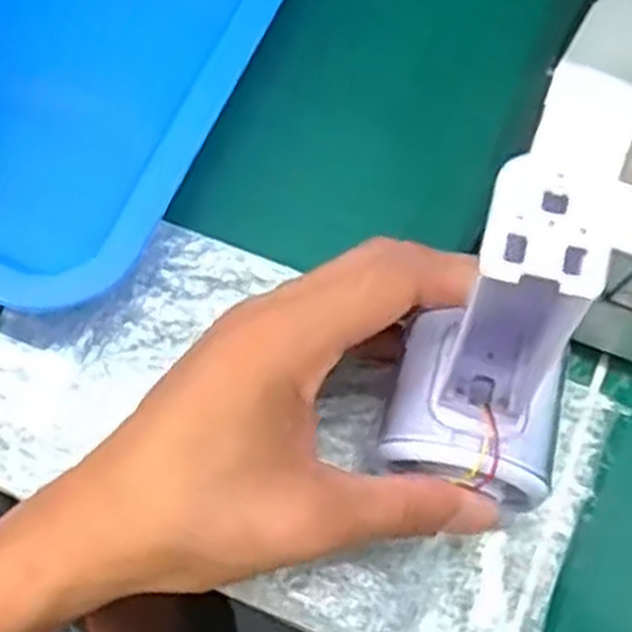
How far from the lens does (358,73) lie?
45.2 cm

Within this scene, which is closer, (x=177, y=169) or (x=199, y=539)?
(x=199, y=539)

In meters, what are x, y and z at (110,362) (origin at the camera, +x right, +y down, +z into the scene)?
(-0.076, 0.017, 0.342)

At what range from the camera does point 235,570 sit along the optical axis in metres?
0.275

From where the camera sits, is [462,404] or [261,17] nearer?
[462,404]

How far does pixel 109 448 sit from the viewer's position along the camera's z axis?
287 millimetres

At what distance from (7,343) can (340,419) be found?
0.126 metres

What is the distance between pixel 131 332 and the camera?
0.347m

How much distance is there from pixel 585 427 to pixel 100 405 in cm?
18.0

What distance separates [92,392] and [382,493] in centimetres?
11.6

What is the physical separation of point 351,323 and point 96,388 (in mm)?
110

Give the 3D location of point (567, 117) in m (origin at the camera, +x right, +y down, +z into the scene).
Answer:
(0.080, -0.063, 0.308)

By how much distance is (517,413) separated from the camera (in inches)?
11.46

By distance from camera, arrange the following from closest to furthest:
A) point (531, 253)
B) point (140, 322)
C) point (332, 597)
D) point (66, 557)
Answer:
1. point (531, 253)
2. point (66, 557)
3. point (332, 597)
4. point (140, 322)

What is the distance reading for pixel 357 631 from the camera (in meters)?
0.313

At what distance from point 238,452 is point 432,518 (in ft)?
0.218

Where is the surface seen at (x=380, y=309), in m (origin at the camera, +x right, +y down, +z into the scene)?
(0.019, -0.002, 0.282)

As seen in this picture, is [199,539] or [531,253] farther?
[199,539]

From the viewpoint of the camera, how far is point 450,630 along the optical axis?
0.322m

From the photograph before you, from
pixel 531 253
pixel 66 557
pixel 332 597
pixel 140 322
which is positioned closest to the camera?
pixel 531 253

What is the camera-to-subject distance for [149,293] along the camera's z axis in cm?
35.3

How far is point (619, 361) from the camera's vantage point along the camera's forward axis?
0.366 metres

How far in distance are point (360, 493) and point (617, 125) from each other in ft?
0.468
